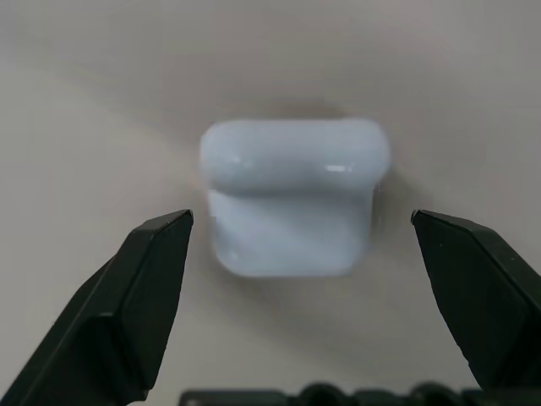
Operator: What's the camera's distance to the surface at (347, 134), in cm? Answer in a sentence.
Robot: In camera coordinates, the surface at (347, 134) has a depth of 8.5 cm.
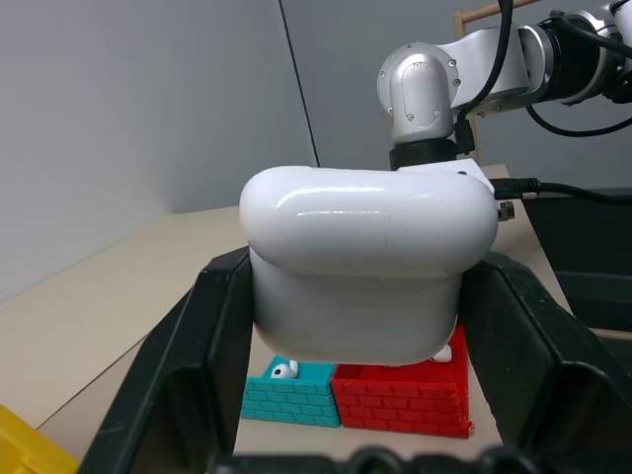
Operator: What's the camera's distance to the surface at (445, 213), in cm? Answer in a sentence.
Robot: In camera coordinates, the surface at (445, 213) has a depth of 7.0 cm.
